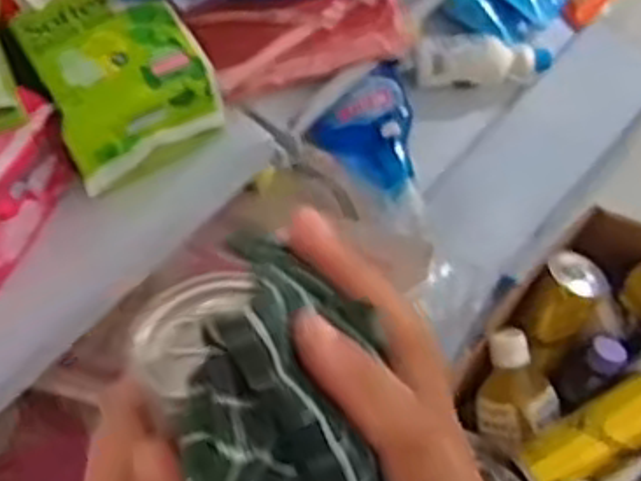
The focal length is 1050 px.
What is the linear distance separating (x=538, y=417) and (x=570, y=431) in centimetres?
5.7

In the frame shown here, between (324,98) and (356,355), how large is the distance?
1.434 ft

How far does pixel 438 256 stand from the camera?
1.016m

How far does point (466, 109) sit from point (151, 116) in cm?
62.3

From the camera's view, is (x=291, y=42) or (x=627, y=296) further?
(x=627, y=296)

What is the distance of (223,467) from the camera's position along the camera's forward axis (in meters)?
0.247

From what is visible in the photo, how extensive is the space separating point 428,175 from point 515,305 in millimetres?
324

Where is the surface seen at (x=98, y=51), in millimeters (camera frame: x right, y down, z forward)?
(-128, -110, 605)

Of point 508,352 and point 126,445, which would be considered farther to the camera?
point 508,352

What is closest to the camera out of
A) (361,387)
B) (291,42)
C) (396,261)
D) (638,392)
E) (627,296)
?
(361,387)

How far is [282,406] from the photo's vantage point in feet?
0.840

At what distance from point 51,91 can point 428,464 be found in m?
0.383

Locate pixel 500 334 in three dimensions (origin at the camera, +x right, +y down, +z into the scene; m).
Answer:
(0.149, 0.079, 0.874)

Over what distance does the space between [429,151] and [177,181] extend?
1.725ft

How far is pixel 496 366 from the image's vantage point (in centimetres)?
87.9

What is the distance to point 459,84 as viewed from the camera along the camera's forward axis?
3.802 feet

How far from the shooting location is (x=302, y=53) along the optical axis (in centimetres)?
68.0

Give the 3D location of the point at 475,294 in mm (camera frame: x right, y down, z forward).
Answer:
(150, 52, 1012)

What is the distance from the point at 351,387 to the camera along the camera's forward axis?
0.267 meters

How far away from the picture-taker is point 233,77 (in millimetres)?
679

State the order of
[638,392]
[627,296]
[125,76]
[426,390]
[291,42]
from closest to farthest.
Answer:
[426,390] → [125,76] → [291,42] → [638,392] → [627,296]

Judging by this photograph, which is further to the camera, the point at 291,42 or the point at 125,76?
the point at 291,42

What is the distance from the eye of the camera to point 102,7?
61.7 cm
